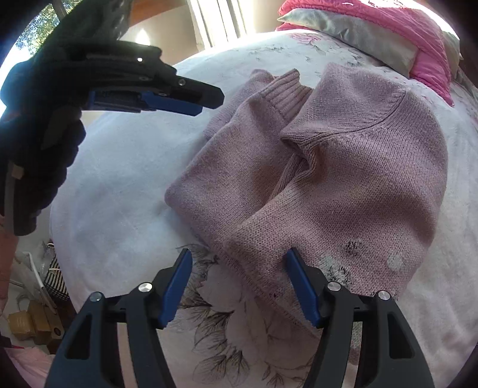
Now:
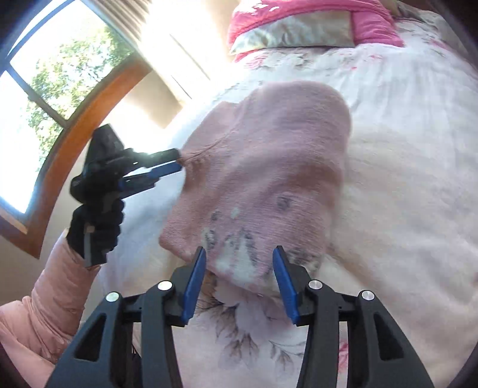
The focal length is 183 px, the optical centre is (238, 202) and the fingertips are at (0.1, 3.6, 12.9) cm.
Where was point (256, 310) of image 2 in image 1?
[255, 324]
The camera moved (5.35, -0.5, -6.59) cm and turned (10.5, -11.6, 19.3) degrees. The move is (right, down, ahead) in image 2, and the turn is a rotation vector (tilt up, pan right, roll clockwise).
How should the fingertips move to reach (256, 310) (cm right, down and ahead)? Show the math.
Match in image 1: (255, 324)
Lens distortion: too large to triangulate
Estimated depth ≈ 16.1 cm
Right of the camera ≈ 1.7 cm
Down from the camera ≈ 10.8 cm
Offset = (right, down, depth) − fingertips = (1.7, 10.8, 16.1) − (0.1, 3.6, 12.9) = (1.6, 7.2, 3.2) cm
Between the fingers? no
